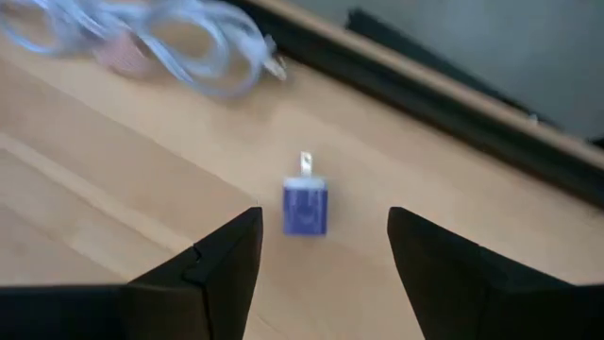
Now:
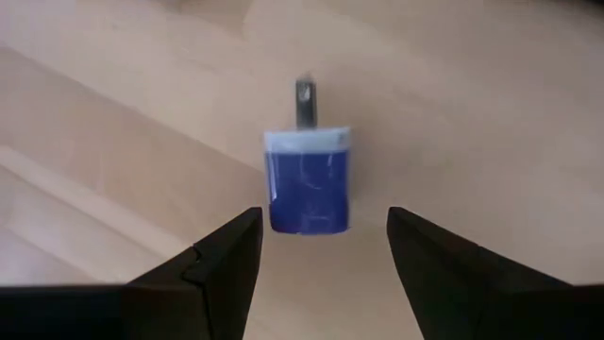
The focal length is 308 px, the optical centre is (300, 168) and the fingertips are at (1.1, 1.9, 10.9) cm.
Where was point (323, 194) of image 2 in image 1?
[314, 212]
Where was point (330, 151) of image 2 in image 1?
[319, 188]
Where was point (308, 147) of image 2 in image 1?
[307, 186]
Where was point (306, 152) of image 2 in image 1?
[306, 188]
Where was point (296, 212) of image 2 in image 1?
[297, 221]
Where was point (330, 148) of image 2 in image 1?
[319, 187]
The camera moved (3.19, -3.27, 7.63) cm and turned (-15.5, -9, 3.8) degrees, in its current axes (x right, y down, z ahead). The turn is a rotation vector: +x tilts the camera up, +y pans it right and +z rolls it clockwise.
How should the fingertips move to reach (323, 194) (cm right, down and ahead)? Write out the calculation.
Match in image 1: (314, 212)
Lens distortion: small
Corrected for the turn = (314, 212) rotated by (15.5, 9, -3.8) degrees = (364, 125)
Parallax in y = 125 − 194 = -69 px
Pixels from centre = 125 − 168 = -43 px
Depth = (focal length × move down − pixels from centre × move ahead) ÷ parallax = (308 × (-3.27) − (-43) × 7.63) ÷ (-69) = (-1007.16 − (-328.09)) ÷ (-69) = -679.07 ÷ (-69) = 9.8 cm
Right of the camera = (x − centre x) × depth ÷ focal length = (323 − 300) × 9.8 ÷ 308 = 0.7 cm
Down from the camera = (y − centre y) × depth ÷ focal length = (194 − 168) × 9.8 ÷ 308 = 0.8 cm
From the fingertips = (right, down, depth) − fingertips = (0.7, 0.8, 9.8) − (1.1, 1.9, 10.9) = (-0.4, -1.1, -1.1) cm
Between the fingers? maybe
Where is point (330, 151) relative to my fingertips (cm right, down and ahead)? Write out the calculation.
Match in image 1: (319, 188)
Lens distortion: small
Corrected for the turn = (319, 188) rotated by (15.5, 9, -3.8) degrees = (368, 100)
Parallax in y = 100 − 151 = -51 px
Pixels from centre = 100 − 168 = -68 px
Depth = (focal length × move down − pixels from centre × move ahead) ÷ parallax = (308 × (-3.27) − (-68) × 7.63) ÷ (-51) = (-1007.16 − (-518.84)) ÷ (-51) = -488.32 ÷ (-51) = 9.6 cm
Right of the camera = (x − centre x) × depth ÷ focal length = (330 − 300) × 9.6 ÷ 308 = 0.9 cm
Down from the camera = (y − centre y) × depth ÷ focal length = (151 − 168) × 9.6 ÷ 308 = -0.5 cm
From the fingertips = (right, down, depth) − fingertips = (0.9, -0.5, 9.6) − (1.1, 1.9, 10.9) = (-0.2, -2.4, -1.3) cm
Between the fingers? no
